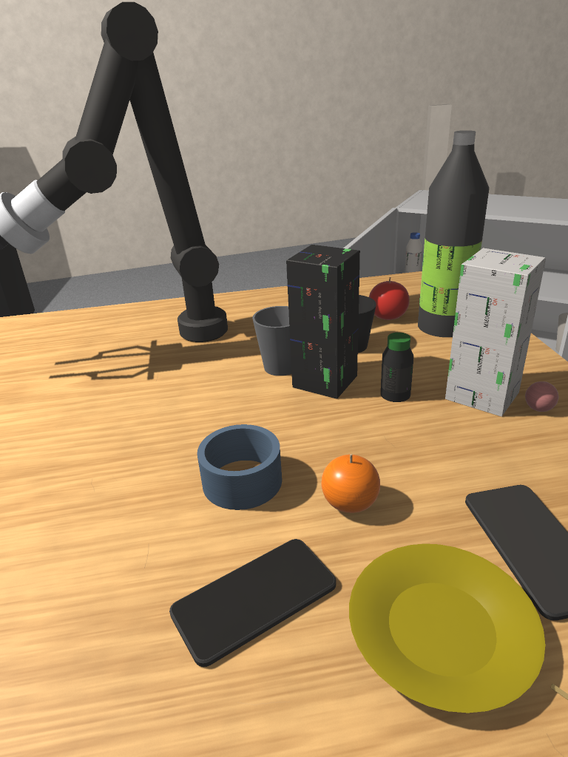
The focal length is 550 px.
[request] If I'm looking through this camera, how far away is the box near (324, 318)? (in cm)
[reply] 72.4 centimetres
[request] In this photo, does the bottle near (397, 368) lie less than 160 centimetres from the point the shot was taken from? (Y/N)
[reply] Y
[request] Find the depth of the surface at (248, 576). (in cm)
[reply] 51.3 centimetres
[request] the phone near (527, 544) further than 30 centimetres from cam
(Y/N)
[reply] Y
[request] From this vantage point, how far off is the surface at (36, 259)? (in cm)
[reply] 382.5 centimetres
[request] I'd like the distance from the camera to the surface at (103, 631). (in cm)
[reply] 48.1 centimetres
[request] Need depth of the surface at (373, 348) from the camera. (in cm)
[reply] 90.2 centimetres
[request] Estimate depth: the surface at (63, 362). (in cm)
[reply] 91.3 centimetres
